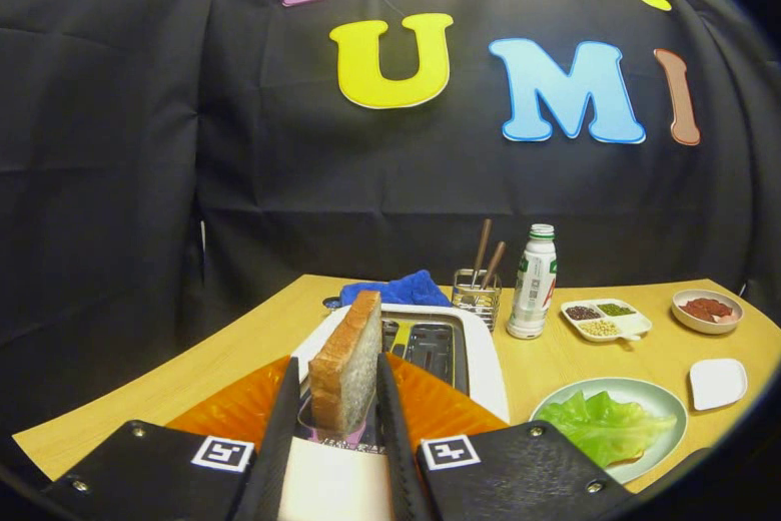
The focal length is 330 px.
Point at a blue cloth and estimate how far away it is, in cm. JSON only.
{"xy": [412, 290], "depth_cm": 52.7}
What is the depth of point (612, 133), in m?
0.527
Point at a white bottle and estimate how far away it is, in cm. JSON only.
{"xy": [537, 270], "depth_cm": 42.9}
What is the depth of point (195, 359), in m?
0.412
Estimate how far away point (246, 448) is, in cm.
6.2
